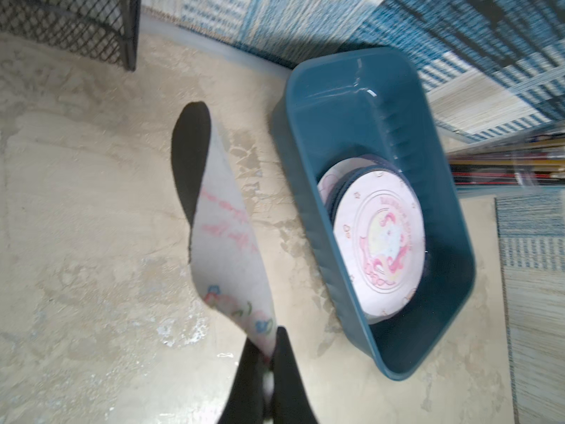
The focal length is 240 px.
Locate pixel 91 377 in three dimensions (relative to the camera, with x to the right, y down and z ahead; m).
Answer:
(-0.155, 0.125, 0.191)

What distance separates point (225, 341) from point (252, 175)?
0.166 meters

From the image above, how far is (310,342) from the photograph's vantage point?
0.290 m

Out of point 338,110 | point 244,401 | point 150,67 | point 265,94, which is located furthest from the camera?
point 338,110

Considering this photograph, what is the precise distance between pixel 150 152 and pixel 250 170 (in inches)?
3.94

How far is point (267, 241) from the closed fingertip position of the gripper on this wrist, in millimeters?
178

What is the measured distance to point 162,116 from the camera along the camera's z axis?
0.752 ft

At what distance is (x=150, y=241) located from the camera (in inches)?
8.53

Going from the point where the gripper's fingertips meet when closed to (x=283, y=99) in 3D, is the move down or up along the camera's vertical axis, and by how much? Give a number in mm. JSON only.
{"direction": "up", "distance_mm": 152}

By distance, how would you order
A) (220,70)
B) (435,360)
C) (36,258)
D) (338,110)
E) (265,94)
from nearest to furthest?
(36,258) → (220,70) → (265,94) → (338,110) → (435,360)

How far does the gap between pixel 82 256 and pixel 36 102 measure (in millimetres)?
121

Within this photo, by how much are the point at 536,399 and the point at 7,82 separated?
38.58 inches

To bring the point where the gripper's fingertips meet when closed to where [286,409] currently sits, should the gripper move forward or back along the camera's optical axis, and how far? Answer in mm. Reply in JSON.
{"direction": "back", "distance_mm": 36}

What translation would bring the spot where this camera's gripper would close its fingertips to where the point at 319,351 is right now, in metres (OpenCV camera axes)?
(0.046, 0.112, 0.199)

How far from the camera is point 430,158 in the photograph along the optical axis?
1.160 feet

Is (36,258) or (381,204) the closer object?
(36,258)

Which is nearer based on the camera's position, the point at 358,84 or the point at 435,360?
the point at 358,84

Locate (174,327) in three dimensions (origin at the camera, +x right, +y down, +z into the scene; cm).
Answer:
(-10.1, 10.0, 22.2)

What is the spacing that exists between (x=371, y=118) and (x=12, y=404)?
47.8cm

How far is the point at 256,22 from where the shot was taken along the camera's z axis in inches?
10.42

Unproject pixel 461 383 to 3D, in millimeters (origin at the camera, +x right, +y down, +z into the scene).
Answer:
(321, 289, 436)

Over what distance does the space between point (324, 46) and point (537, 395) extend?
0.805m

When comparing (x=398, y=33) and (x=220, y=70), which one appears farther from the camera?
(x=398, y=33)

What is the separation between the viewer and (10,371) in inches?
6.71

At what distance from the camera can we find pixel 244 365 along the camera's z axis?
7.5 centimetres

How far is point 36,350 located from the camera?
0.582 feet

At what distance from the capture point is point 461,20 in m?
0.274
